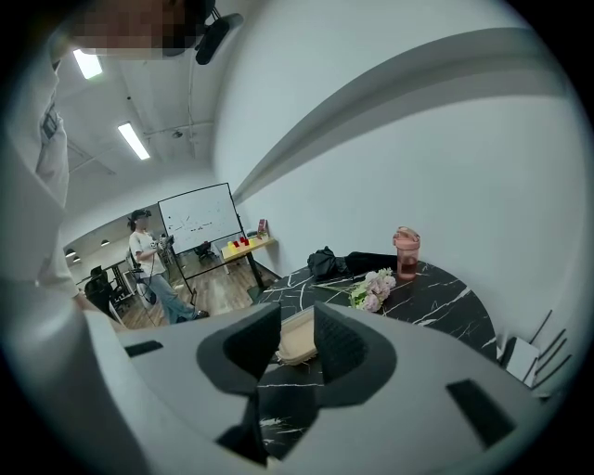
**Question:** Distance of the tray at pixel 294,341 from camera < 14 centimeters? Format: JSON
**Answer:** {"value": false}

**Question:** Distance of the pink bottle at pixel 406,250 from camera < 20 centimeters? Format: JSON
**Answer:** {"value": false}

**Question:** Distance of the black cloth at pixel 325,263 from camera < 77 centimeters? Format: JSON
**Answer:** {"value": true}

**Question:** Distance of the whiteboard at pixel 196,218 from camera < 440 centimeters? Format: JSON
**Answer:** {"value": true}

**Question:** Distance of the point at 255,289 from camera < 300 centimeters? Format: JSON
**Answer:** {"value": true}

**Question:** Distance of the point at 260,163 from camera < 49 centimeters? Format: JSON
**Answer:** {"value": false}

